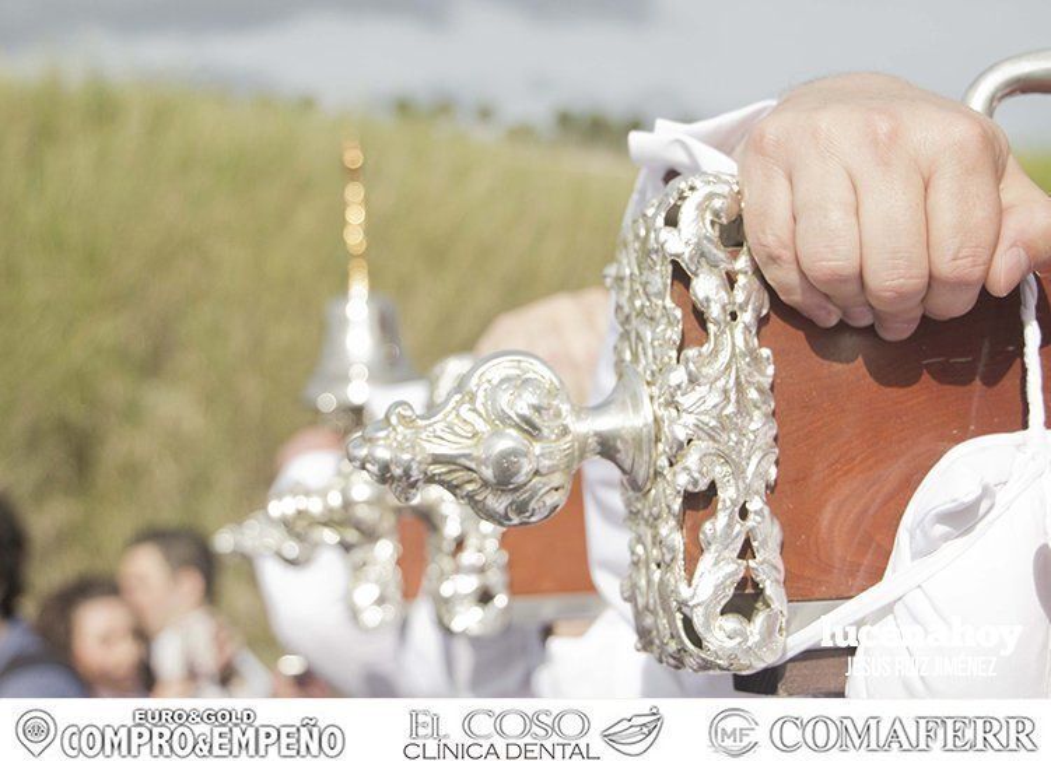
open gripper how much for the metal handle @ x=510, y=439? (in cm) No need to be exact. About 8 cm
